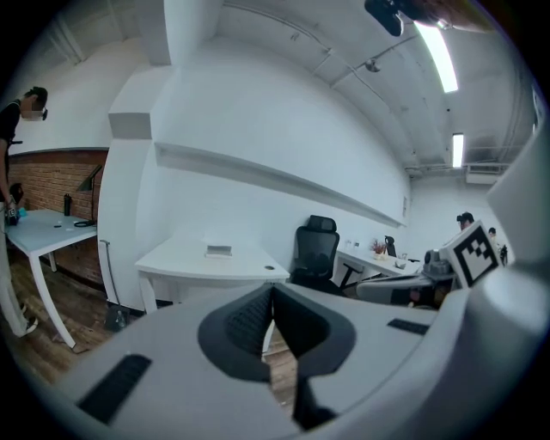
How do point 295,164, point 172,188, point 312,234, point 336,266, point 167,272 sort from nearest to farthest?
point 167,272, point 172,188, point 295,164, point 312,234, point 336,266

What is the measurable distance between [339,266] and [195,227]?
6.414 ft

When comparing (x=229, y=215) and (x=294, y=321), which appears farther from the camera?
(x=229, y=215)

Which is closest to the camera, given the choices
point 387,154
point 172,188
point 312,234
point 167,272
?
point 167,272

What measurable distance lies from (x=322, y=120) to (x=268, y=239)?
1500 mm

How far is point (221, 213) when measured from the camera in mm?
1079

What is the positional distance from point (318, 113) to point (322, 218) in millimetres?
1244

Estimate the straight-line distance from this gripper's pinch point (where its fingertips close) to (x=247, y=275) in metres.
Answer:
0.587

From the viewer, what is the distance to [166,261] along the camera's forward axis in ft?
1.729

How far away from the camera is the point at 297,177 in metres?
1.214

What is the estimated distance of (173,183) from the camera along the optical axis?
2.907 feet

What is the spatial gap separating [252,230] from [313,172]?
84.5 cm

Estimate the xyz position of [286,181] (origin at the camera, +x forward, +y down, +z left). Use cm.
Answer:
(129.4, -39.2, -11.8)

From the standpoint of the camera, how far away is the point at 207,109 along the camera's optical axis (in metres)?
0.778

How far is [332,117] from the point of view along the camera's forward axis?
4.323ft

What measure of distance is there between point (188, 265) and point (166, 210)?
638mm

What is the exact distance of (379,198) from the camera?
1917mm

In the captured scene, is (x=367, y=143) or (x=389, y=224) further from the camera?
(x=389, y=224)

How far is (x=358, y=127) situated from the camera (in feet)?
5.144

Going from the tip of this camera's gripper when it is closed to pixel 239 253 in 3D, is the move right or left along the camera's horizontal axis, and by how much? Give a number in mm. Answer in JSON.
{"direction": "left", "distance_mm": 267}

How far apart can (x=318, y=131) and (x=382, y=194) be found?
1.766 meters

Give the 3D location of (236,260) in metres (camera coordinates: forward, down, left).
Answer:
(0.773, 0.257, 0.240)

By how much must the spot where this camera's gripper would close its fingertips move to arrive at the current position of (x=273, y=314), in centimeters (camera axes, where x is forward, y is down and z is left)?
(-1.1, 2.9, 0.9)

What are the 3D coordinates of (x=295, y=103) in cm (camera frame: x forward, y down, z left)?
(108.9, -123.0, -21.2)

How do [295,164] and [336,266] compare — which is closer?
[295,164]

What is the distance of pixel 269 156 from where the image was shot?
1.044m

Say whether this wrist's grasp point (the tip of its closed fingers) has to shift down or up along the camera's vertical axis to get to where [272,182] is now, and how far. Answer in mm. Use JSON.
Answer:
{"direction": "up", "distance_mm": 418}
